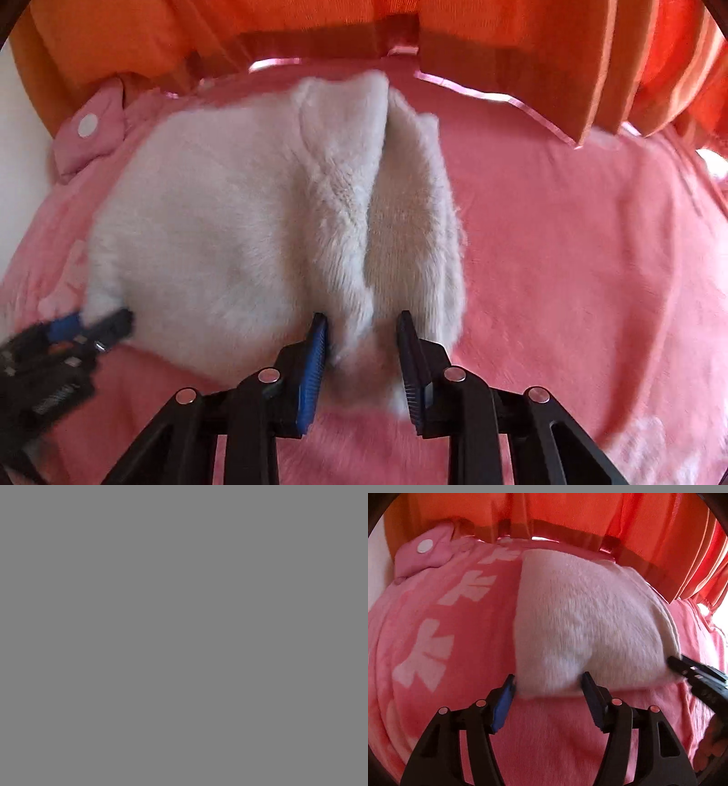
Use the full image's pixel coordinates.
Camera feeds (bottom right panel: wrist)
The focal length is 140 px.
The distance between the lens and the pink blanket at (447,633) is 142 millimetres.
The surface at (558,578) lies at roughly 125 millimetres from the camera.
The surface at (539,554) and the surface at (580,730) differ in depth, and the closer of them is the surface at (580,730).
Comparing how far the small white knitted garment at (584,619) and the surface at (619,692) are from the camera, the farther is the surface at (619,692).
Between the surface at (481,724) and the surface at (508,722), the greater distance from the camera belongs to the surface at (508,722).
From the viewpoint of this photo, the surface at (448,663) is 122 millimetres away.
The direct distance between the small white knitted garment at (584,619) and the pink blanket at (447,633) works out to 161 millimetres.
The distance from the surface at (558,578) to the surface at (539,554) is 63 millimetres.
